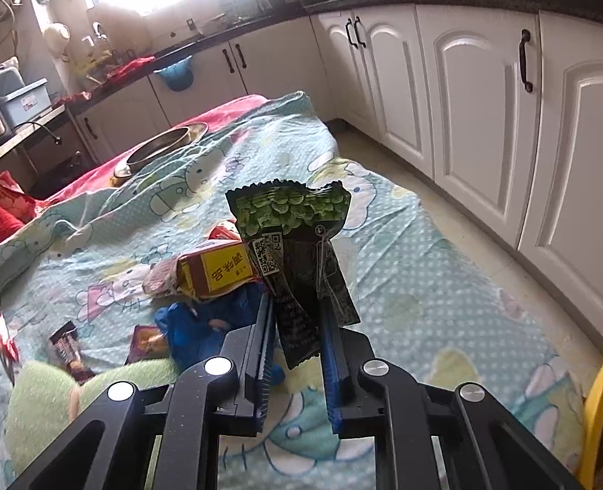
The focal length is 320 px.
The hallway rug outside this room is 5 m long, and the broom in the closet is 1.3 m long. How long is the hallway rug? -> 5 m
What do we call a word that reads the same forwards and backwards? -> A word that reads the same in both directions is called a palindrome.
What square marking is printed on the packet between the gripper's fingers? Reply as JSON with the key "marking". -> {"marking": "QR code"}
From the camera, how far is point (442,305)? In centimetres, please. Just the number. -> 18.2
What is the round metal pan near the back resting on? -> The round metal pan is resting on the cloth-covered surface.
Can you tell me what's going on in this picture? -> A black two-fingered gripper holds a small snack packet above a surface covered with a cartoon-print cloth, with other packets and soft items nearby and white kitchen cabinets behind.
How far back from the lens is point (362,32)? In centimetres, please. Just the number. -> 96.8
Please compare point (168,21) and the brown candy-bar wrapper at (65,348) and say which is nearer to the camera. -> brown candy-bar wrapper at (65,348)
The yellow-labelled carton at (216,270) vs the green pea-snack bag at (294,245), which is nearer the lens? -> green pea-snack bag
